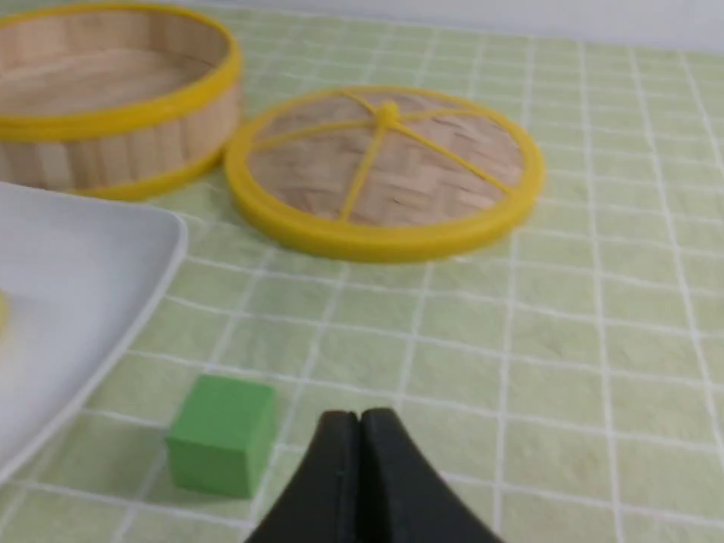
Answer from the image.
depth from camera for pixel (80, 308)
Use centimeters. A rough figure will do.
36 centimeters.
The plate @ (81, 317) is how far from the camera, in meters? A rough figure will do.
0.36 meters.
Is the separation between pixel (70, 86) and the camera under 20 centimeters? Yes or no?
No.
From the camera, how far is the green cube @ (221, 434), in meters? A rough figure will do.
0.26 meters.
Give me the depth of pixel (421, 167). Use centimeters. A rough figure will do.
45 centimeters.
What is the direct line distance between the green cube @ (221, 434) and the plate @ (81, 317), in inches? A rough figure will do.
5 inches.
